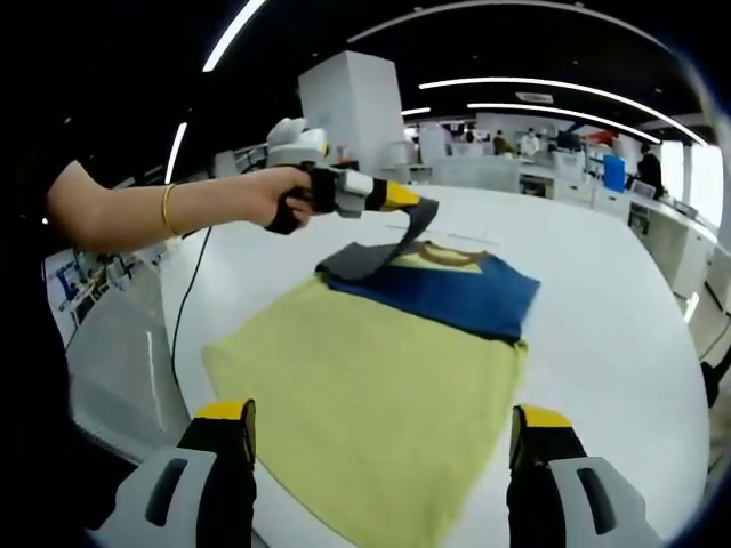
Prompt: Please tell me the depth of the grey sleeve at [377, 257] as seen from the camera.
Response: Close to 0.454 meters.

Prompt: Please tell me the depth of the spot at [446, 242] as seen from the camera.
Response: Close to 0.479 meters.

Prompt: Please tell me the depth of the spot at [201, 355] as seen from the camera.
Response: Close to 0.290 meters.

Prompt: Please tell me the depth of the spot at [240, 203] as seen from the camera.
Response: Close to 0.200 meters.

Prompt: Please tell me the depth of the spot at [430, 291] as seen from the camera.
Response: Close to 0.336 meters.

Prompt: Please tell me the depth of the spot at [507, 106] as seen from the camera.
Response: Close to 3.774 meters.

